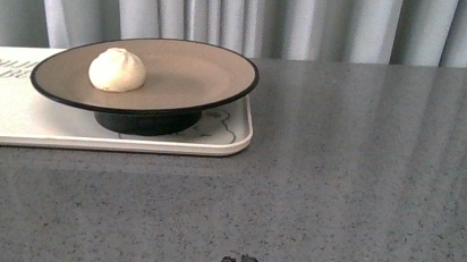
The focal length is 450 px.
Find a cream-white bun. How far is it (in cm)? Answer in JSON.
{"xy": [117, 70], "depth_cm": 45.8}
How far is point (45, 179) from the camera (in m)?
0.373
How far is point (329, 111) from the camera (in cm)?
51.2
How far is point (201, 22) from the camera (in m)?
0.658
